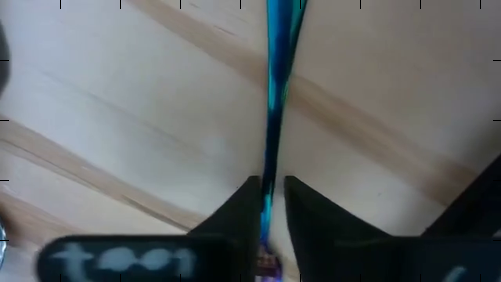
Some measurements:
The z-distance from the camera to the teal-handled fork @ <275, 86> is 4.4 inches.
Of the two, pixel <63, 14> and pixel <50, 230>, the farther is pixel <50, 230>.
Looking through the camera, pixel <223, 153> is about 4.8 inches away.
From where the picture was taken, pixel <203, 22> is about 4.3 inches away.
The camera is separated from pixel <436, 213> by 4.9 inches.
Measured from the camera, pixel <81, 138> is 4.9 inches away.
